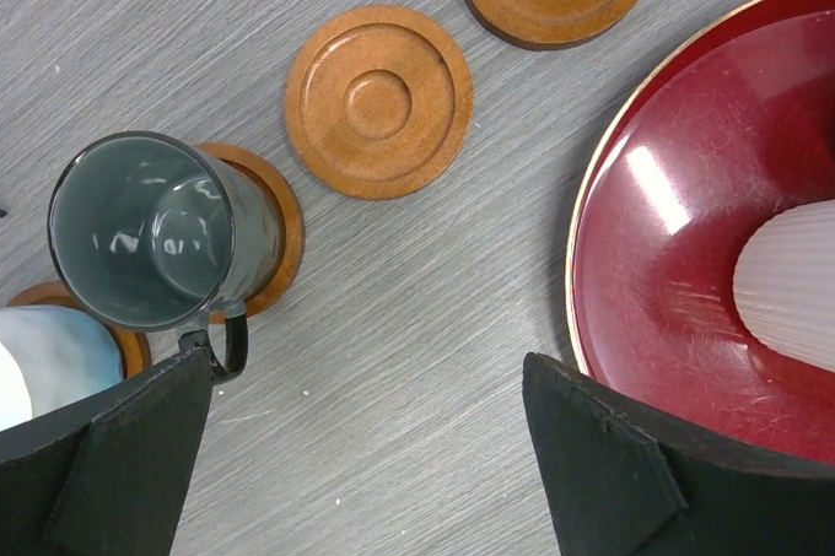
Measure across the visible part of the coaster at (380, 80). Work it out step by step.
Physical span ≈ 10.8 cm
Opposite edges: (285, 103), (472, 103)
Span in pixels = 472 − 285 = 187 px
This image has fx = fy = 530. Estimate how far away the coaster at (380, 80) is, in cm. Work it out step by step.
Distance from the camera = focal length × physical span / span in pixels = 530 × 10.8 / 187 = 30.6 cm
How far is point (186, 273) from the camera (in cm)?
31.5
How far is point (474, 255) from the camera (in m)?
0.32
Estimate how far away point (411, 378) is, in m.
0.33
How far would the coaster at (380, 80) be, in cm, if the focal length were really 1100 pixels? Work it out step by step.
Distance from the camera = focal length × physical span / span in pixels = 1100 × 10.8 / 187 = 63.5 cm
